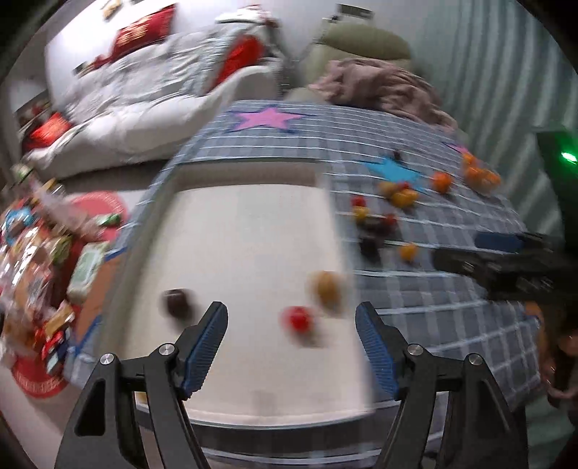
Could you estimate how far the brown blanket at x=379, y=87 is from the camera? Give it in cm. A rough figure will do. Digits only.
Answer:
78
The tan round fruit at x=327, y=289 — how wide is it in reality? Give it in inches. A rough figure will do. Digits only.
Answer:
1
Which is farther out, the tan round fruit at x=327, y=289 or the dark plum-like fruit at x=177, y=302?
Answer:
tan round fruit
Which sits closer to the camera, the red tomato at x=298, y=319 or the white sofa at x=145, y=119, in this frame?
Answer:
red tomato
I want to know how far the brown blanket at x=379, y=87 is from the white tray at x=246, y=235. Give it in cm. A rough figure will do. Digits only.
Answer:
102
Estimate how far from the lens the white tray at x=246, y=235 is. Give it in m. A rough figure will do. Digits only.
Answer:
0.23
